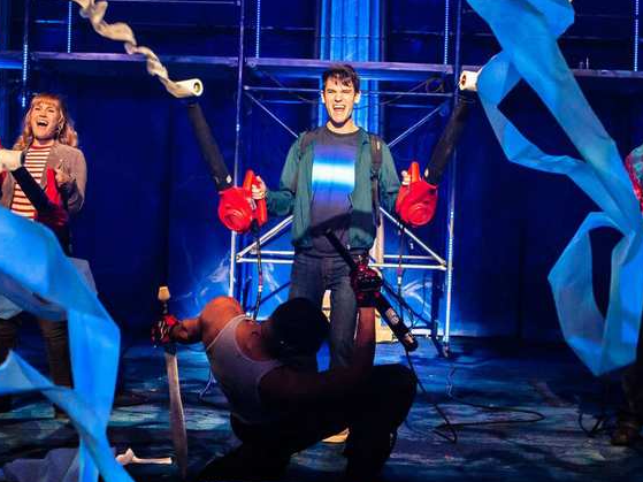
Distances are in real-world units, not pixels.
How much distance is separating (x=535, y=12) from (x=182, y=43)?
8163 millimetres

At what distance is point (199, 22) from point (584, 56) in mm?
3000

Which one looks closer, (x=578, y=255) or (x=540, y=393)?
(x=578, y=255)

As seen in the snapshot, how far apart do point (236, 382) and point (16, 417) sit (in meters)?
2.13

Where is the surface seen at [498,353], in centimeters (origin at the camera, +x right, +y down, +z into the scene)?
(127, 80, 876)

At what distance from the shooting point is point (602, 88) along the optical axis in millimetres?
9228

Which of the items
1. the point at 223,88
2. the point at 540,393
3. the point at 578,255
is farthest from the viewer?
the point at 223,88

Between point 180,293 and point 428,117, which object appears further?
point 180,293

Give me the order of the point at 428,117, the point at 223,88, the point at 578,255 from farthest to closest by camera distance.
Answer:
1. the point at 223,88
2. the point at 428,117
3. the point at 578,255

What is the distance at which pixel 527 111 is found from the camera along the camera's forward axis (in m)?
9.41

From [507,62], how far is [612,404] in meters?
5.13

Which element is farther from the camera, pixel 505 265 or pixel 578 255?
pixel 505 265

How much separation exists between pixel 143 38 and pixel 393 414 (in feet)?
20.4

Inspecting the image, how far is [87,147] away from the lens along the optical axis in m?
9.47

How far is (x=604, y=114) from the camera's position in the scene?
9.46 metres

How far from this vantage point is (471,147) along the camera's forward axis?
954cm

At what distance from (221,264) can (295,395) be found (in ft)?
19.0

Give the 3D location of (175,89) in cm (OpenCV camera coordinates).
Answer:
(-39, -41, 328)

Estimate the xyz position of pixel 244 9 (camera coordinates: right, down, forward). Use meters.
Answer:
(-0.50, -1.50, 7.89)

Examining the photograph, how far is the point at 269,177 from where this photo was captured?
9.45 metres

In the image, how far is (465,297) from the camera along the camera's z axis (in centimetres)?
964

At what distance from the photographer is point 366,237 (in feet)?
16.9

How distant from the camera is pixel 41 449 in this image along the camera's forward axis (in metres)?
4.75
